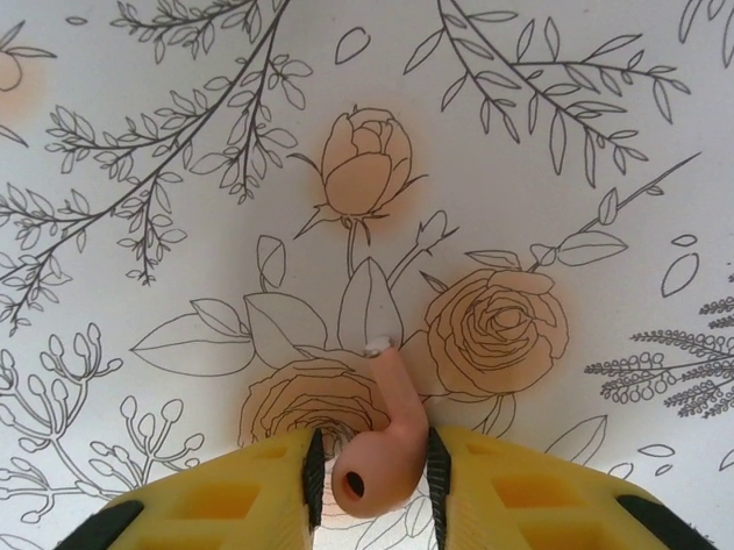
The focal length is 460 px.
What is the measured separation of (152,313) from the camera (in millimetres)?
91

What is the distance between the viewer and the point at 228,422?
9.6cm

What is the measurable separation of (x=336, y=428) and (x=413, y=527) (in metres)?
0.029

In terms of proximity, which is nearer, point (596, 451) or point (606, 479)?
point (606, 479)

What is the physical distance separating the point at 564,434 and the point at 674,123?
0.060 metres

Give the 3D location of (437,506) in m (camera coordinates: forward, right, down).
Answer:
(0.085, 0.013, 0.044)

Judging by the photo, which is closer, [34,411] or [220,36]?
[220,36]

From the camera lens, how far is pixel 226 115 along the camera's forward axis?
0.263ft

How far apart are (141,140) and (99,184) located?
0.012m

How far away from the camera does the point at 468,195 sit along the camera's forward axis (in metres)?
0.080

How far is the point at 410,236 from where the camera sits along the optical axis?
0.083m

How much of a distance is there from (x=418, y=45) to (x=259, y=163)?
0.111ft

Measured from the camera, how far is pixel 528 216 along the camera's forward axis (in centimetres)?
8.0

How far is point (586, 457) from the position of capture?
0.298 feet

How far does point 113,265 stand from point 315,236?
4.1 centimetres

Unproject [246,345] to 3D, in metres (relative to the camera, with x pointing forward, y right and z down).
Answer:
(0.091, -0.024, 0.014)

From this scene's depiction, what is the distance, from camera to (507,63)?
7.4cm

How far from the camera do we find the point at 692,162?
0.248 ft

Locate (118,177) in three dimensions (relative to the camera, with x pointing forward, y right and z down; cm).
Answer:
(8.5, -4.7, -1.8)

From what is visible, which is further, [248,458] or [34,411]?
[34,411]
